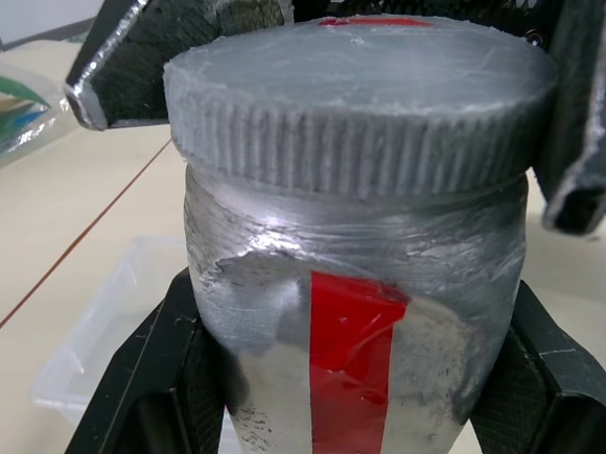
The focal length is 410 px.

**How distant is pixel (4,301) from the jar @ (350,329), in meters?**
about 0.266 m

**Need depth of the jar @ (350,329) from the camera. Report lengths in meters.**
about 0.054 m

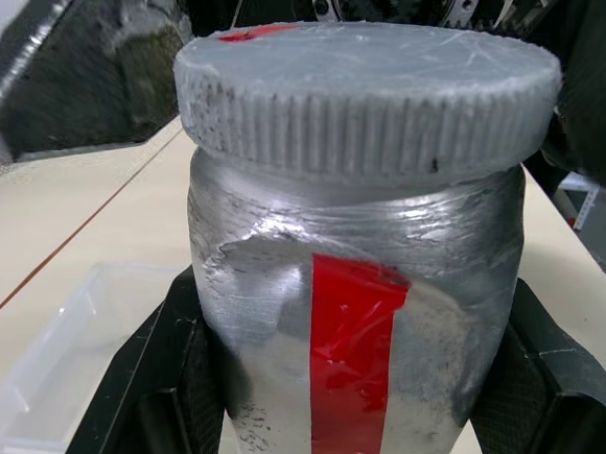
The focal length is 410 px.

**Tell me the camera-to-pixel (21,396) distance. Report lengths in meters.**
about 0.183 m

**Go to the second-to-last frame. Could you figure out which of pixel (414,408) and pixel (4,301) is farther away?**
pixel (4,301)

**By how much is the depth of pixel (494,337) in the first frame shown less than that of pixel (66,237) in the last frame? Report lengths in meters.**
0.248 m

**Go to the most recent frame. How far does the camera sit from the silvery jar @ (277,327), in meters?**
about 0.059 m

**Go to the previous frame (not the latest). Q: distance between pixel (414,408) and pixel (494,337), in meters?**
about 0.016 m

